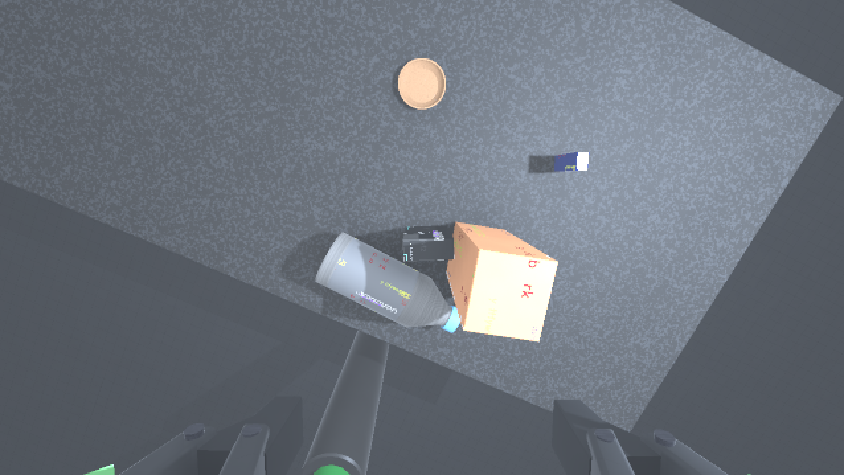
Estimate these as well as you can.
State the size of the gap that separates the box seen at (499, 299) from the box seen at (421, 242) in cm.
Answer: ~0.7 centimeters.
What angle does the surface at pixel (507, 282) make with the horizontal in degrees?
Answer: ~0°.
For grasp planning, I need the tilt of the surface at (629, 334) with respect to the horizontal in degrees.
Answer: ~0°.
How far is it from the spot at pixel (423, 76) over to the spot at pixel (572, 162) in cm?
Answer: ~19.4 centimeters.
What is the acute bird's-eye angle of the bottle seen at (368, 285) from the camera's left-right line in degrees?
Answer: ~29°.
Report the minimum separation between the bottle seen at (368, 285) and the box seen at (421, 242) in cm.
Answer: ~1.8 centimeters.
